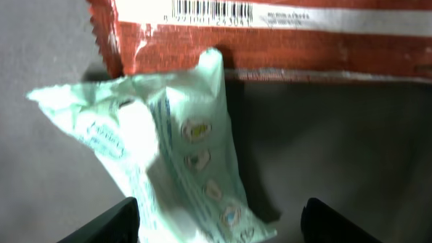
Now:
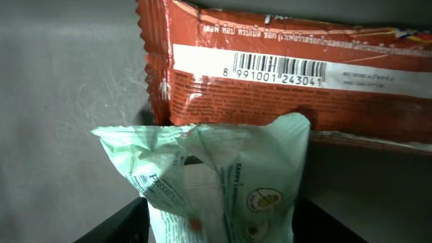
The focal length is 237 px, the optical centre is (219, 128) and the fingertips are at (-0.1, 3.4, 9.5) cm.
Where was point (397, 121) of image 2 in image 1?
[315, 53]
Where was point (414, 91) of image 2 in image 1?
[325, 26]
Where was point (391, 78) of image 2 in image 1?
[307, 16]
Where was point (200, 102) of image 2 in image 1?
[147, 50]
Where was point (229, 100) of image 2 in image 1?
[172, 46]
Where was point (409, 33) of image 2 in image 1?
out of view
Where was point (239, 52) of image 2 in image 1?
out of view
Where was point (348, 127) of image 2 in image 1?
[277, 63]
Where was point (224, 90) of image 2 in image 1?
[167, 36]
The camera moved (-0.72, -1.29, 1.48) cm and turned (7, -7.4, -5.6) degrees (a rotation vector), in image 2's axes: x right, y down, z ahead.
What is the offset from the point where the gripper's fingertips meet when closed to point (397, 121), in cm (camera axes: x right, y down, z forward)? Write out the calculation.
In image 1: (315, 53)
Lens distortion: small
Without the rotation = (315, 53) rotated by (-7, 7.4, 5.6) degrees = (355, 91)
Parallax in x = 355 - 397 = -42 px
Pixels from centre = 355 - 219 = 136 px
Depth = (focal length * move right - pixels from centre * move ahead) / parallax = (237 * (-0.72) - 136 * 1.48) / (-42) = (-170.64 - 201.28) / (-42) = -371.92 / (-42) = 8.9 cm
Right of the camera = (x - centre x) * depth / focal length = (397 - 219) * 8.9 / 237 = 6.7 cm
Down from the camera = (y - centre y) * depth / focal length = (121 - 128) * 8.9 / 237 = -0.3 cm
Offset = (right, down, depth) - fingertips = (6.7, -0.3, 8.9) - (-0.1, 3.4, 9.5) = (6.8, -3.7, -0.6) cm
Between the fingers? no
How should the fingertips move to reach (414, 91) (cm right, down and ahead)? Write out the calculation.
In image 1: (325, 26)
Lens distortion: small
Without the rotation = (325, 26) rotated by (-7, 7.4, 5.6) degrees = (367, 65)
Parallax in x = 367 - 414 = -47 px
Pixels from centre = 367 - 219 = 148 px
Depth = (focal length * move right - pixels from centre * move ahead) / parallax = (237 * (-0.72) - 148 * 1.48) / (-47) = (-170.64 - 219.04) / (-47) = -389.68 / (-47) = 8.3 cm
Right of the camera = (x - centre x) * depth / focal length = (414 - 219) * 8.3 / 237 = 6.8 cm
Down from the camera = (y - centre y) * depth / focal length = (91 - 128) * 8.3 / 237 = -1.3 cm
Offset = (right, down, depth) - fingertips = (6.8, -1.3, 8.3) - (-0.1, 3.4, 9.5) = (6.9, -4.7, -1.2) cm
Between the fingers? no
